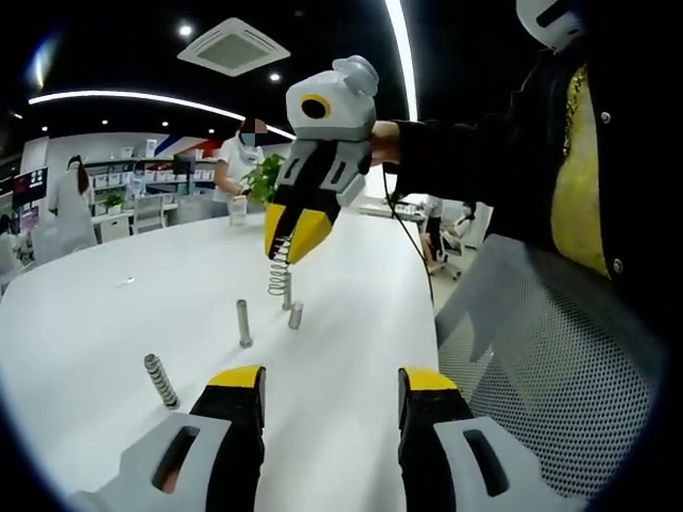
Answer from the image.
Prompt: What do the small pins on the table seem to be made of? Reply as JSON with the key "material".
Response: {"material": "metal"}

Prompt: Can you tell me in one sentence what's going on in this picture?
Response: A person uses a grey and black gripper with yellow tips to hold a coiled spring over a pin on a white table, in a room with other people in the background.

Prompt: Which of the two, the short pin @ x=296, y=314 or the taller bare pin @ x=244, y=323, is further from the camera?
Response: short pin

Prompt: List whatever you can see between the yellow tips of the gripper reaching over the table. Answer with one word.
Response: Spring

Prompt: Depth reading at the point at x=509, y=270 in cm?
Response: 22.7

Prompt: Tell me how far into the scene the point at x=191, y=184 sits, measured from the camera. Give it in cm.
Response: 337.1

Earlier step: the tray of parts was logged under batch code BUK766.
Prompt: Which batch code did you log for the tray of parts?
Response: The tray of parts was logged under batch code BUK766.

